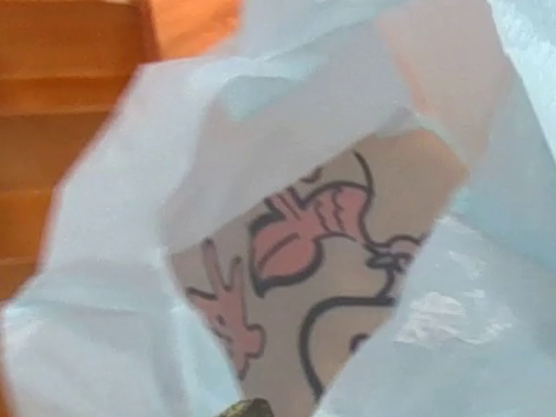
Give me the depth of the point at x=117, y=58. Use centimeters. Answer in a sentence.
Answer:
The point at x=117, y=58 is at a depth of 50.9 cm.
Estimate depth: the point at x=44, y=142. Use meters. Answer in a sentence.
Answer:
From where the picture was taken, the point at x=44, y=142 is about 0.434 m away.
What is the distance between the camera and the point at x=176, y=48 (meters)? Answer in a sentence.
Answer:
The point at x=176, y=48 has a depth from the camera of 0.543 m.
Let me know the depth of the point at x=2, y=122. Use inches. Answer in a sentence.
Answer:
Looking through the camera, the point at x=2, y=122 is about 16.7 in away.
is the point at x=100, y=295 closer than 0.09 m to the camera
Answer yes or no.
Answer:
no
